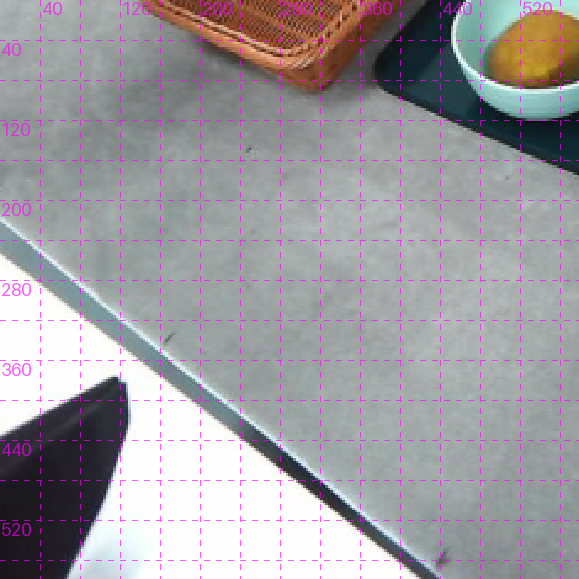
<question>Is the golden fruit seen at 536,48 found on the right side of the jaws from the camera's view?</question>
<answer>Yes</answer>
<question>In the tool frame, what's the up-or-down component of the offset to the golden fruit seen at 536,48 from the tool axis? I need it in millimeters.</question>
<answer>That's 18 mm up, gripper frame.</answer>
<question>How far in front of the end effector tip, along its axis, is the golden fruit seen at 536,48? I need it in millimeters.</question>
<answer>Around 368 mm to go.</answer>
